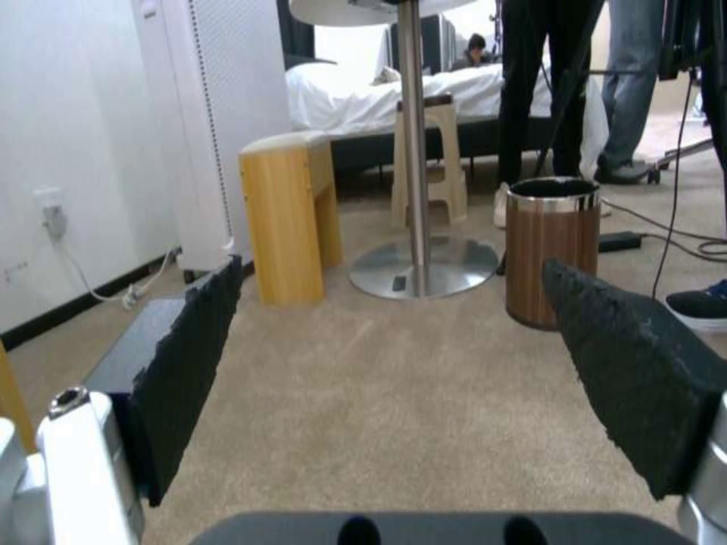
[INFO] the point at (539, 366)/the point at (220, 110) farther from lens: The point at (220, 110).
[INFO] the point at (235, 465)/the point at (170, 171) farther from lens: The point at (170, 171).
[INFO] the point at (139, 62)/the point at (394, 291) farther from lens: The point at (139, 62).
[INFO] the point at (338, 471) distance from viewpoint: 0.70m.
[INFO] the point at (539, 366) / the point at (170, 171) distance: 1.42m.
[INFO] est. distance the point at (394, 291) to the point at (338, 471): 0.65m.
